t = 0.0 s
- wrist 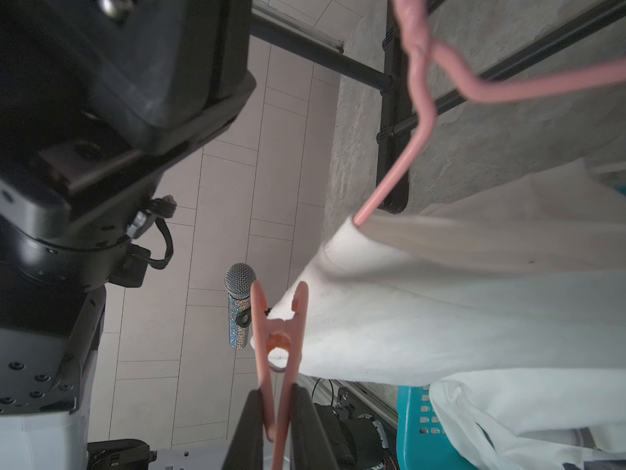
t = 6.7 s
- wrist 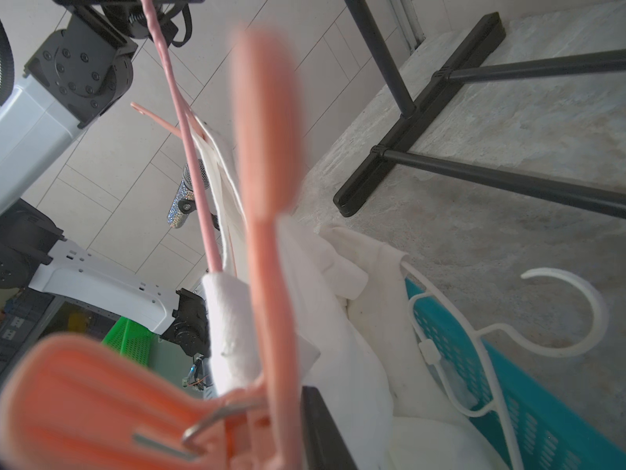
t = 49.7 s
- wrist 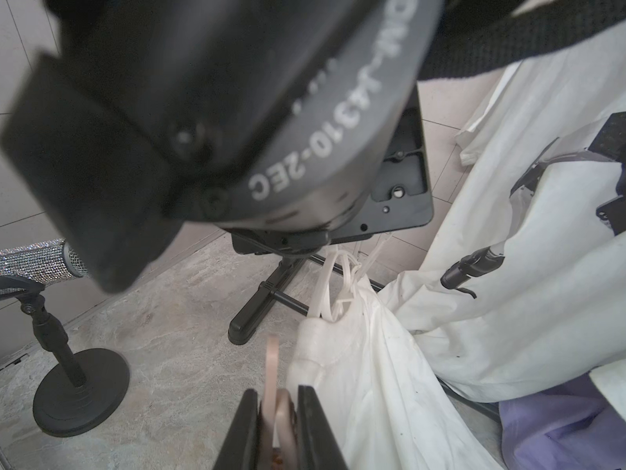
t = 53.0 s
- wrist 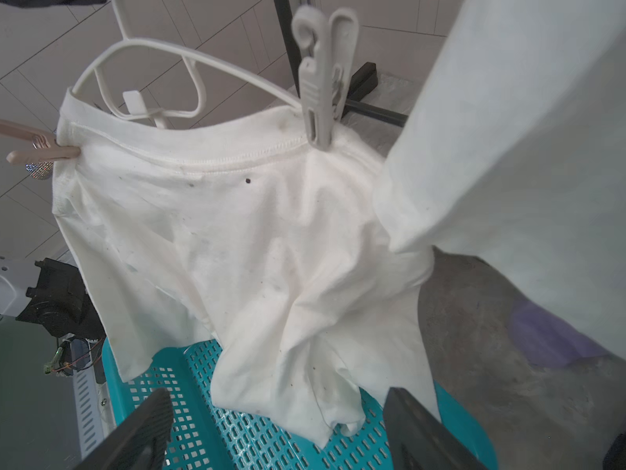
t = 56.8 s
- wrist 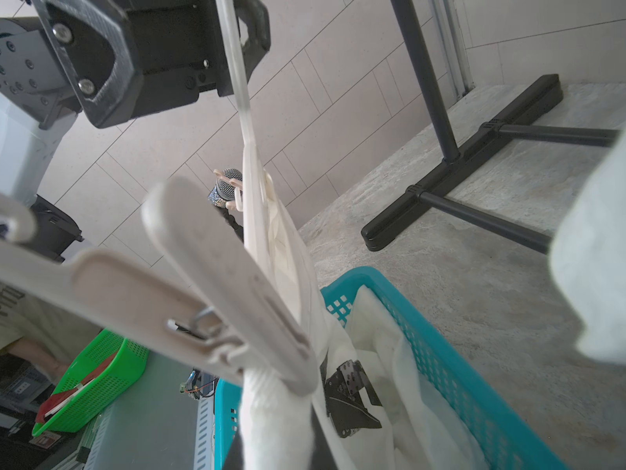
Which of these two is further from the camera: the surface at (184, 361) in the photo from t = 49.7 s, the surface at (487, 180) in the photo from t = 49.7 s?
The surface at (487, 180) in the photo from t = 49.7 s.
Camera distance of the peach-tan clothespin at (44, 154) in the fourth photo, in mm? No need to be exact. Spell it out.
Two hundred six millimetres.
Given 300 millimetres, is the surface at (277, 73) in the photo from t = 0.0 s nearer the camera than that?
No.
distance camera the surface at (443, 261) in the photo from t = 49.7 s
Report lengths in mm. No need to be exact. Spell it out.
Five hundred forty-six millimetres.
